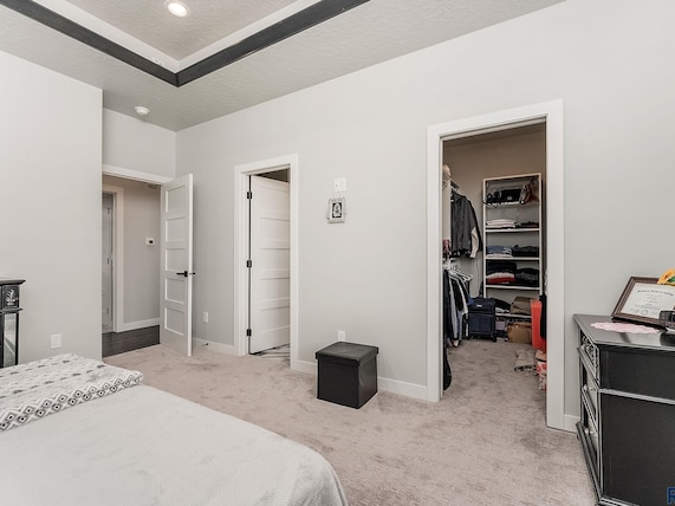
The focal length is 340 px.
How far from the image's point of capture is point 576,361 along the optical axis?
2.13 metres

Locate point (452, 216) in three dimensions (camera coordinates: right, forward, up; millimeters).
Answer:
(1616, 4788, 506)

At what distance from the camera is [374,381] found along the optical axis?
271 cm

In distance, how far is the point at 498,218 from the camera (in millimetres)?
4899

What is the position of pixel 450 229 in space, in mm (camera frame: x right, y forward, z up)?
(1592, 4764, 322)

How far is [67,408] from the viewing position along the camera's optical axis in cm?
122

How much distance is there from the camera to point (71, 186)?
3124 millimetres

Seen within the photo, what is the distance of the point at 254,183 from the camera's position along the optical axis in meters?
3.89

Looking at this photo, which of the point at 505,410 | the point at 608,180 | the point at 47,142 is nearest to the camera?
the point at 608,180

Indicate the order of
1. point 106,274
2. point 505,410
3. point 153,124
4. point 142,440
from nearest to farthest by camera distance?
1. point 142,440
2. point 505,410
3. point 153,124
4. point 106,274

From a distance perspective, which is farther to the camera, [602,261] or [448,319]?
[448,319]

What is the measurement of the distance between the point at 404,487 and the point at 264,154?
3095 millimetres

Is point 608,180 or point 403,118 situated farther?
point 403,118

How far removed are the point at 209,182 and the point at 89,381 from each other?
121 inches

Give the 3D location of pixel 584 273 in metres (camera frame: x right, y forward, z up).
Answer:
(1.53, 2.09, -0.13)

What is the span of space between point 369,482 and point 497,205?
4.06 m

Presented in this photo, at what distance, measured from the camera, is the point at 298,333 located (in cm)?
331

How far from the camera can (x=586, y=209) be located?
2.08 meters

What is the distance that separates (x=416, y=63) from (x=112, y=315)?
5.19 metres

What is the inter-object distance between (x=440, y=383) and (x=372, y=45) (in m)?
2.61

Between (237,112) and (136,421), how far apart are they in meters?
3.45

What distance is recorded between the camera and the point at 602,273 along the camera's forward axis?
205 centimetres

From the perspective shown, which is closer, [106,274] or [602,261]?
[602,261]
